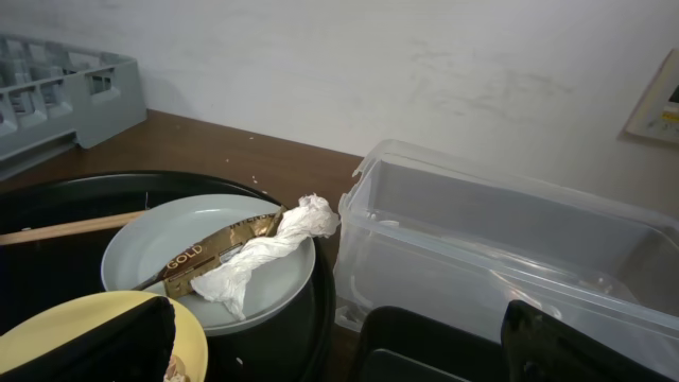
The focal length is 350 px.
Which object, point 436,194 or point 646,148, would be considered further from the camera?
point 646,148

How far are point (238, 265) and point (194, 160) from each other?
27.3 cm

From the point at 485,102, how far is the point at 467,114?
1.26 inches

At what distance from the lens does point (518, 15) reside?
487 millimetres

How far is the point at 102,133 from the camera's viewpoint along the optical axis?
0.53 metres

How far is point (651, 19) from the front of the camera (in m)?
0.46

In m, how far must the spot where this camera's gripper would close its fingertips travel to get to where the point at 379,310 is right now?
0.18

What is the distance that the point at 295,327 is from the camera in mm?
287

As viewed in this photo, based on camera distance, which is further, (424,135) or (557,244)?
(424,135)

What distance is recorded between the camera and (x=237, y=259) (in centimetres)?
30.8

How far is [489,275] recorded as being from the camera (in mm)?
251

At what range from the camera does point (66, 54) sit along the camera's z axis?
0.60 meters

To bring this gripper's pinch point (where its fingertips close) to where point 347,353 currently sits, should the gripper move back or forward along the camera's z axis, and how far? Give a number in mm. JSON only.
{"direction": "forward", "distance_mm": 179}

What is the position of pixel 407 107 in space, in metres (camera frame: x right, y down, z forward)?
(0.120, -0.138, 0.579)

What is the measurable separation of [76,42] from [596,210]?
2.869 ft

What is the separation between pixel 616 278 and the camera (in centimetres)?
40.5

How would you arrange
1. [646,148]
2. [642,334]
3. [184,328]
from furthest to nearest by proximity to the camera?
[646,148] > [642,334] > [184,328]

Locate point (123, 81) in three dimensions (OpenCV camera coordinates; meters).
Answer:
(-0.348, -0.177, 0.557)

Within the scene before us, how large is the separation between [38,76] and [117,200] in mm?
400

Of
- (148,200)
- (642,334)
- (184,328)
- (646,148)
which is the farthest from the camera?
(646,148)

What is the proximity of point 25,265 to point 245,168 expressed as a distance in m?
0.28

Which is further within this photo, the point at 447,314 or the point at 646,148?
the point at 646,148

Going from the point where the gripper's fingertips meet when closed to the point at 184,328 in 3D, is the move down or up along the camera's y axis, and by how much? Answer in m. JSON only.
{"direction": "down", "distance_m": 0.049}

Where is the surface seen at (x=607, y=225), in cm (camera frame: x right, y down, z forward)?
(30.6, 4.0, 38.5)

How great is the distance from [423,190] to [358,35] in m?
0.28

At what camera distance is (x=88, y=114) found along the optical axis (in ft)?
1.61

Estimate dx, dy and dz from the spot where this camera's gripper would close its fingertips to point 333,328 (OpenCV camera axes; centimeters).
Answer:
(-0.2, 7.4, 17.6)
